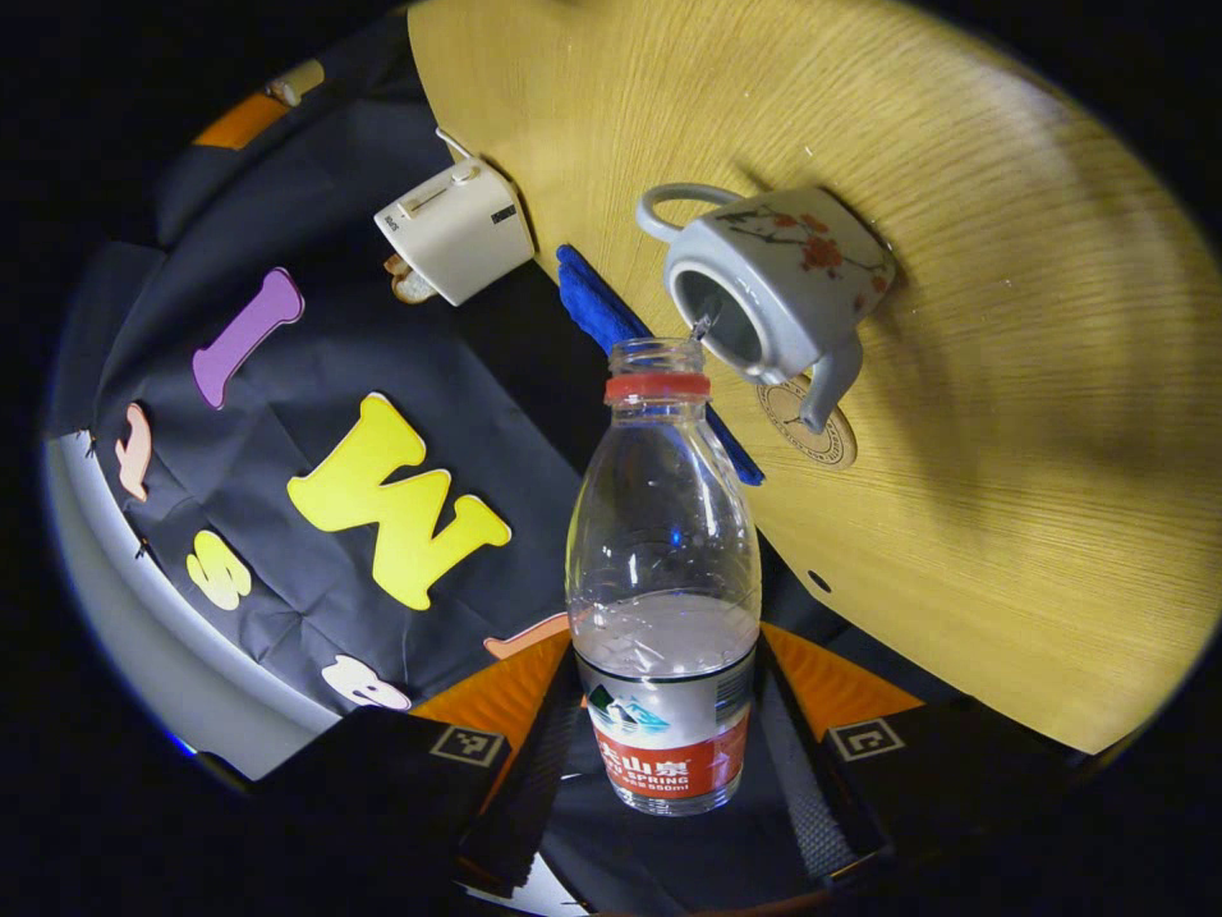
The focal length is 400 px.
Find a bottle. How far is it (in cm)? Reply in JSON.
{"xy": [665, 544], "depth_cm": 9.0}
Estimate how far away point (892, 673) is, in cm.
63.6
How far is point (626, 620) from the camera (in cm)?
8.8
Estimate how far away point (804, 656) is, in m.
0.101
